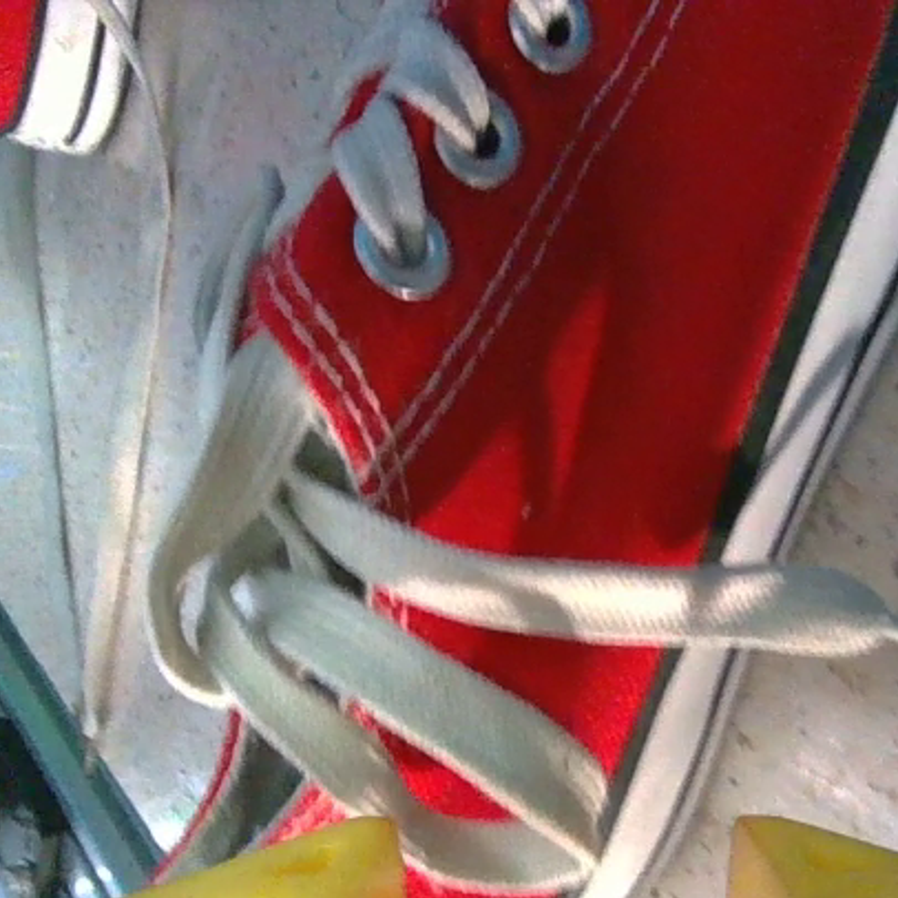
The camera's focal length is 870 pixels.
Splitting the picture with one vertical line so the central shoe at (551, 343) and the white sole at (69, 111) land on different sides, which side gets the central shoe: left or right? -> right
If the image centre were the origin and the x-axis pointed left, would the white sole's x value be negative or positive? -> positive
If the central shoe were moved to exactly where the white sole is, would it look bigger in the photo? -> no
